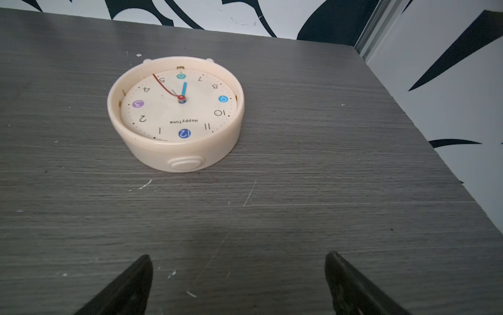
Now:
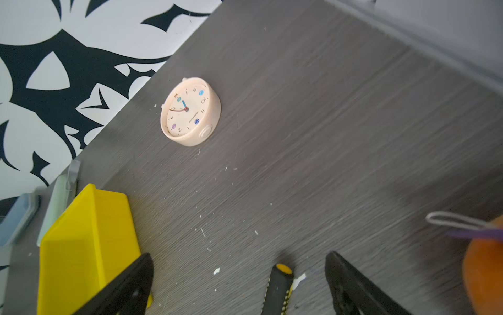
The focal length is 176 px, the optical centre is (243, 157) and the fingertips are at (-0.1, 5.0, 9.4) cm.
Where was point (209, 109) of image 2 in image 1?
[222, 136]
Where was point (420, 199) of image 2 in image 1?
out of view
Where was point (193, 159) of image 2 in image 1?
[123, 190]
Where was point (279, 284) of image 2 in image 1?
out of view
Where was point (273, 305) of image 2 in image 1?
out of view
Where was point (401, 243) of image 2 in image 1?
out of view
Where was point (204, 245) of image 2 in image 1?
out of view
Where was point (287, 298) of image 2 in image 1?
out of view
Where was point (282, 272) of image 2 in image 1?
out of view
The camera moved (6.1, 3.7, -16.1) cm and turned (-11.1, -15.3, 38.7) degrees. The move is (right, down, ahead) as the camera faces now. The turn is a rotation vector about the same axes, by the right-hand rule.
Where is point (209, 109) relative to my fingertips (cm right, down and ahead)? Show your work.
Match in image 1: (222, 136)
Lens distortion: small
Without the rotation = (222, 136) rotated by (11.1, 15.3, -38.7) degrees = (246, 106)
Disparity in x = 246 - 209 = 37 px
Pixels from centre = 246 - 243 = 3 px
Depth = (focal length * move right - pixels from centre * move ahead) / disparity = (176 * 6.1 - 3 * (-16.1)) / 37 = (1073.6 - (-48.3)) / 37 = 1121.9 / 37 = 30.3 cm
Right of the camera: about -5.7 cm
Down from the camera: about -7.8 cm
From the fingertips = (right, down, depth) - fingertips = (-5.7, -7.8, 30.3) - (-0.1, 5.0, 9.4) = (-5.6, -12.8, 20.9) cm
Would closing now pinch that exact spot? no
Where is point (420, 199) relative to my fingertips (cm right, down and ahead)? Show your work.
Match in image 1: out of view, so can't triangulate
Depth by eye: about 18.0 cm
Right of the camera: about 18.2 cm
Down from the camera: about 3.9 cm
From the fingertips = (right, down, depth) - fingertips = (18.2, 3.9, 18.0) - (-0.1, 5.0, 9.4) = (18.3, -1.1, 8.6) cm
Would closing now pinch that exact spot? no
